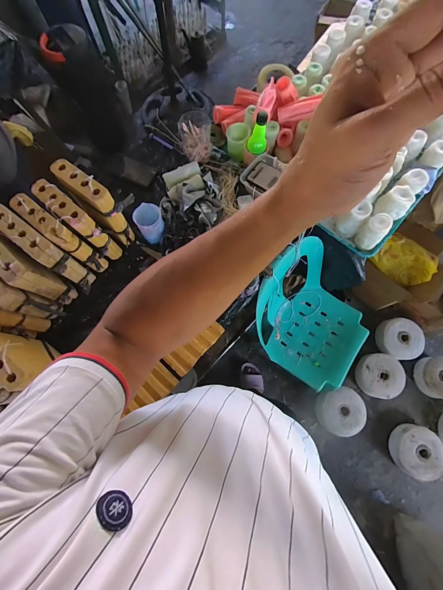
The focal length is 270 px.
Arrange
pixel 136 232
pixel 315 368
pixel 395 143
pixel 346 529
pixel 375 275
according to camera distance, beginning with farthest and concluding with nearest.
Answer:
pixel 375 275
pixel 315 368
pixel 136 232
pixel 346 529
pixel 395 143

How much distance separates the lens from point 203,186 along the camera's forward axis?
2.509 ft

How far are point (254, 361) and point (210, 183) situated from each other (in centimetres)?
89.2

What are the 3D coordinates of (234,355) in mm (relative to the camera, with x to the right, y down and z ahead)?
(66, 305, 1352)

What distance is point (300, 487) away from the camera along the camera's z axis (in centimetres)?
25.7

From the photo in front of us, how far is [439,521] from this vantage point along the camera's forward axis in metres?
1.14

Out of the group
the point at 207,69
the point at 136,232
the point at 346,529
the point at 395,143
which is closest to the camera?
the point at 395,143

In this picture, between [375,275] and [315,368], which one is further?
[375,275]

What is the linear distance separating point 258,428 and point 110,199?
1.847 ft

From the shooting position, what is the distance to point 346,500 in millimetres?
1249

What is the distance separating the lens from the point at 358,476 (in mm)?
1203

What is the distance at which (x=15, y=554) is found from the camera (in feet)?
0.48

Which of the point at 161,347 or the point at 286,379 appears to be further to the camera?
the point at 286,379

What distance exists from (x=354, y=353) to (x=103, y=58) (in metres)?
2.20

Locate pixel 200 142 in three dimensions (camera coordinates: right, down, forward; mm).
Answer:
(-59, -441, 777)

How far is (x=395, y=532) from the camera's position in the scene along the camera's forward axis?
1144mm

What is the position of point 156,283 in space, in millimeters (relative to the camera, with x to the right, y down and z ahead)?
(-64, -12, 268)

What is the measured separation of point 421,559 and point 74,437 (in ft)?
4.70

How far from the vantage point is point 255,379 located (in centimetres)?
132.6

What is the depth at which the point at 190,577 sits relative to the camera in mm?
163

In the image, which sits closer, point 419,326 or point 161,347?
point 161,347

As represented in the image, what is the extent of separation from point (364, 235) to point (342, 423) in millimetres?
881

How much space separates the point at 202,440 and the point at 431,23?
1.161ft
